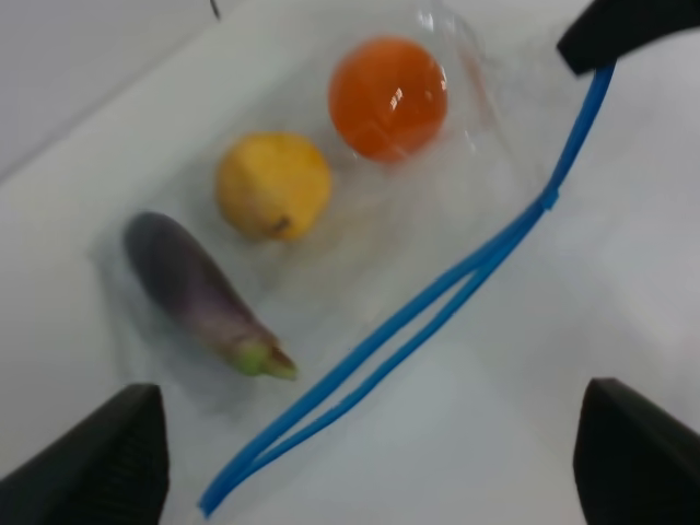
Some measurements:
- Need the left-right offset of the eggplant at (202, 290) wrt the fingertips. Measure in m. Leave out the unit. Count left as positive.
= 0.091
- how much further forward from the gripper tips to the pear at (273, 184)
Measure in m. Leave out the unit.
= 0.274
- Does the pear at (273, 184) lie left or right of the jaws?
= left
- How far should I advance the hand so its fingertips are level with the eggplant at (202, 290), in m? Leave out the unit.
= 0.249
